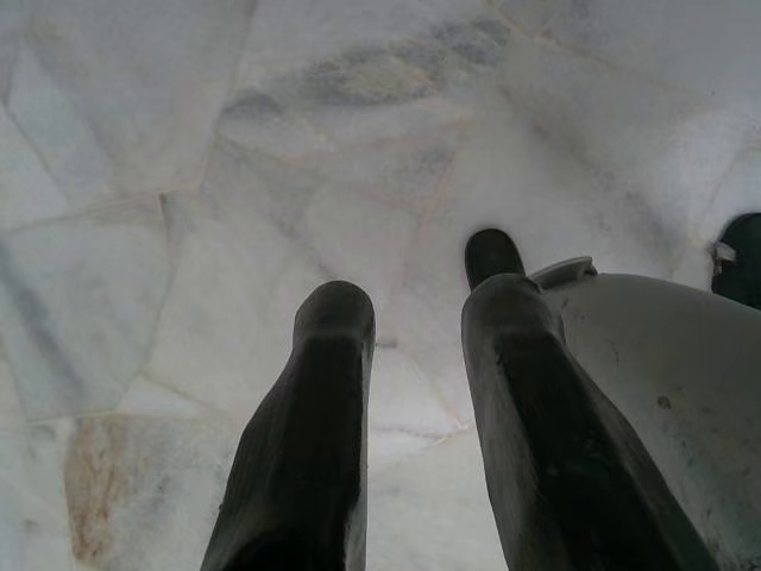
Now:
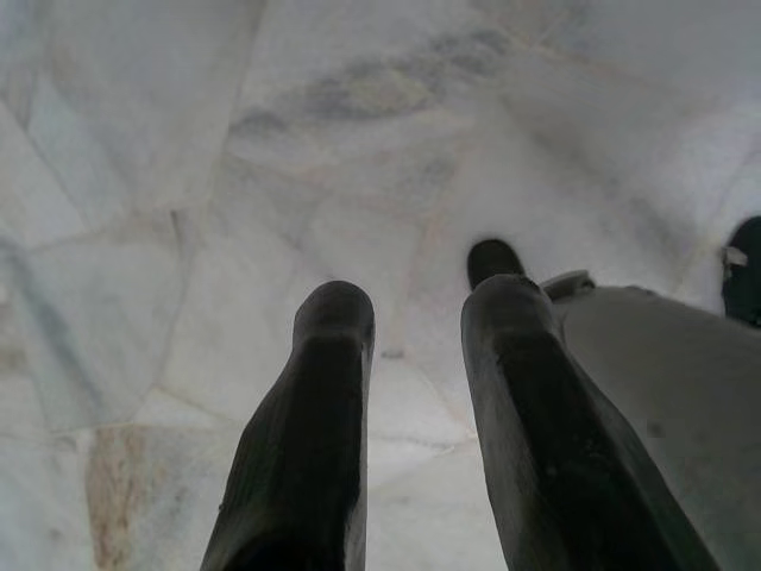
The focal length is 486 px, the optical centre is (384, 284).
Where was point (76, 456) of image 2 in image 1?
[55, 445]
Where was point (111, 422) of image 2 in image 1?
[92, 411]
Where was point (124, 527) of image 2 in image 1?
[104, 518]
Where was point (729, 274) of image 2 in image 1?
[719, 269]
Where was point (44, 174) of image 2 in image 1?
[25, 152]
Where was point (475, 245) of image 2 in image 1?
[472, 235]
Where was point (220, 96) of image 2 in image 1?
[214, 77]
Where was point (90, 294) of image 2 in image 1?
[73, 278]
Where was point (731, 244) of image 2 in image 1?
[722, 240]
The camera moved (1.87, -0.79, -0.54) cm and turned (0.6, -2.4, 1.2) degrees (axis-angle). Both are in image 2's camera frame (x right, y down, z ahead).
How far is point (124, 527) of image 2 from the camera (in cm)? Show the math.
Same point in image 1: (104, 518)
Lens distortion: small
With the camera's turn undone = (104, 518) rotated by (-0.6, 2.4, -1.2) degrees = (134, 524)
Disparity in x = 134 - 124 = 10 px
Pixels from centre = 134 - 384 = -250 px
Depth = (focal length * move right - pixels from centre * move ahead) / disparity = (486 * 1.87 - (-250) * (-0.54)) / 10 = (908.82 - 135) / 10 = 773.82 / 10 = 77.4 cm
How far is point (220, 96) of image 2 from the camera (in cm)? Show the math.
Same point in image 1: (214, 77)
Lens distortion: small
With the camera's turn undone = (214, 77) rotated by (-0.6, 2.4, -1.2) degrees = (233, 89)
Disparity in x = 233 - 220 = 13 px
Pixels from centre = 233 - 384 = -151 px
Depth = (focal length * move right - pixels from centre * move ahead) / disparity = (486 * 1.87 - (-151) * (-0.54)) / 13 = (908.82 - 81.54) / 13 = 827.28 / 13 = 63.6 cm
